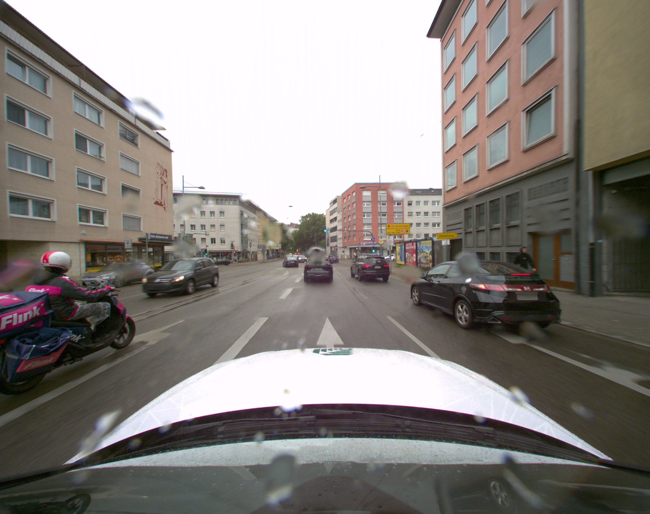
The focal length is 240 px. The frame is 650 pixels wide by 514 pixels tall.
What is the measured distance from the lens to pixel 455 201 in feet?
53.8

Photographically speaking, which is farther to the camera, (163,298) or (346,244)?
(346,244)

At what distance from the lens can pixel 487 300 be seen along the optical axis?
15.0 feet

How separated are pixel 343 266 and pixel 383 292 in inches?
993

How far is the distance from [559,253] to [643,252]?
2031 mm

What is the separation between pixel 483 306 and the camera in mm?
4558

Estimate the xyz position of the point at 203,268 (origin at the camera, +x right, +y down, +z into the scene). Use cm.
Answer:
(-621, 63, 1198)

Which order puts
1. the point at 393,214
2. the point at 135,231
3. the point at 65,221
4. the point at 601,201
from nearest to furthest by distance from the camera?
the point at 601,201, the point at 65,221, the point at 135,231, the point at 393,214

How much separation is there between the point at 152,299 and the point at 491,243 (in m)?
16.4

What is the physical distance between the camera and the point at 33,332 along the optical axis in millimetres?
2813

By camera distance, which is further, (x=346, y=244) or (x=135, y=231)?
(x=346, y=244)

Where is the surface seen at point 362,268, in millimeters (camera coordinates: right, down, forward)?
(2103, 782, 15351)

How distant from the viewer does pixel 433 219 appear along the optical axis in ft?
203

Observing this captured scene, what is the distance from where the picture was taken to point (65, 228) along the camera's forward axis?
17578 millimetres

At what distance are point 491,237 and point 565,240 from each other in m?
3.90

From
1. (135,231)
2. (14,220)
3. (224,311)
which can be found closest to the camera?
(224,311)

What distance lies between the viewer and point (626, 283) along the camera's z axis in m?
7.93

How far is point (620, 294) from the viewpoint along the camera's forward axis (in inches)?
312

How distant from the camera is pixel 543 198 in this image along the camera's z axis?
9872 millimetres

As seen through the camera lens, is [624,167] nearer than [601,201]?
Yes

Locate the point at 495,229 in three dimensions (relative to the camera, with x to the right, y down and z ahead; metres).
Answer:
(8.78, -1.35, 12.84)

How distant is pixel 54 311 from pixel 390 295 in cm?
901

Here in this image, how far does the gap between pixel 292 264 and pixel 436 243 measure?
19.2m
